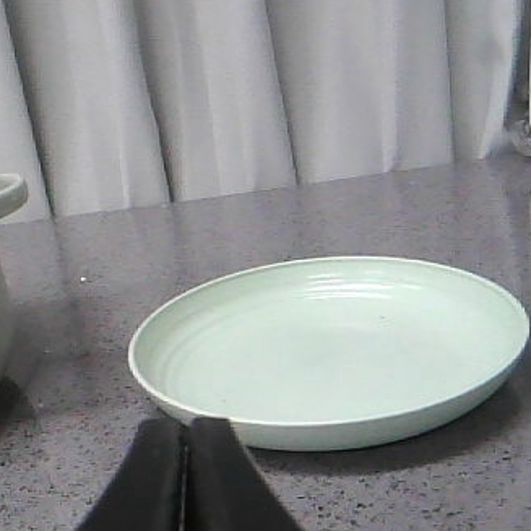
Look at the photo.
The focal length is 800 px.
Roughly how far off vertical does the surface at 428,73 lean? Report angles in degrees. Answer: 2 degrees
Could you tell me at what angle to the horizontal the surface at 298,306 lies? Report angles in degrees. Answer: 14 degrees
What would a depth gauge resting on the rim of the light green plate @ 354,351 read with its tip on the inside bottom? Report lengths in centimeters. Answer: 2.3 cm
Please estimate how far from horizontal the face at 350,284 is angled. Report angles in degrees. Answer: 34 degrees
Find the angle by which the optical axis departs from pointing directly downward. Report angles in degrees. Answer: 71 degrees
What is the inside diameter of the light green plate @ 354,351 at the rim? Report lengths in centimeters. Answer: 18.9 cm
